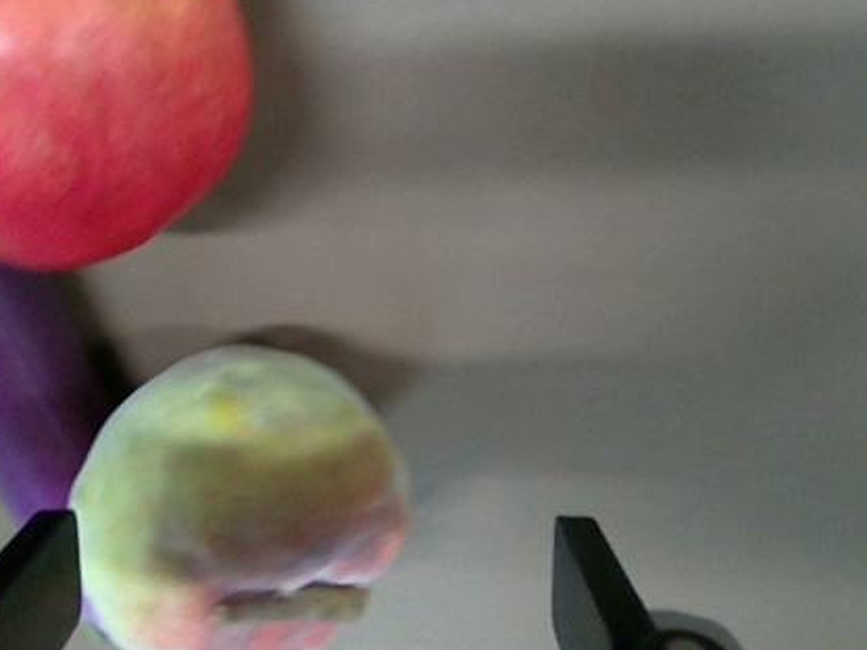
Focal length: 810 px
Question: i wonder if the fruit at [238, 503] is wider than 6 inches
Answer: No.

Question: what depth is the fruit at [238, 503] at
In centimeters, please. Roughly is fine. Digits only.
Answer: 17

